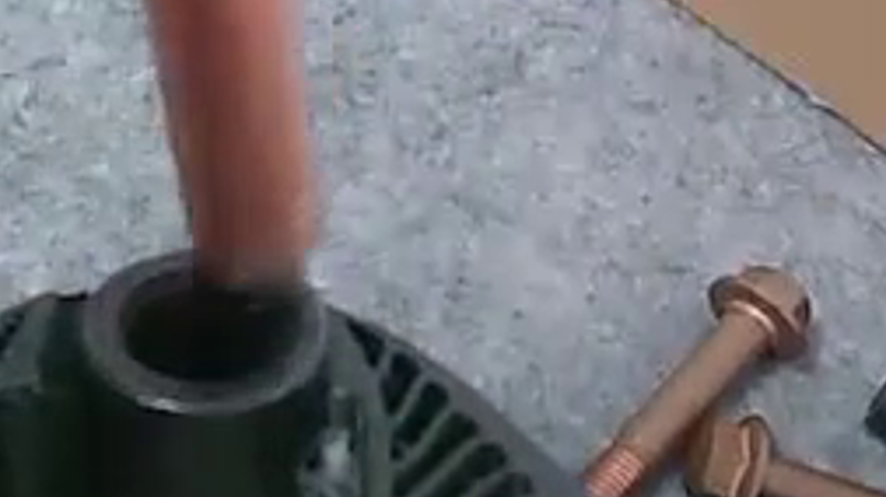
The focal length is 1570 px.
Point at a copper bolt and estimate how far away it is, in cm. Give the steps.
Location: (758, 306)
Endpoints: (588, 465), (796, 282)
Span in pixels = √((796 - 588)² + (465 - 282)²) = 277 px
True span ≈ 5.3 cm
Distance = focal length × true span / span in pixels = 1570 × 5.3 / 277 = 30.0 cm
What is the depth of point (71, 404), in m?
0.121
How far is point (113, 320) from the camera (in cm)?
12.3
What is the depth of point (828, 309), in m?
0.318
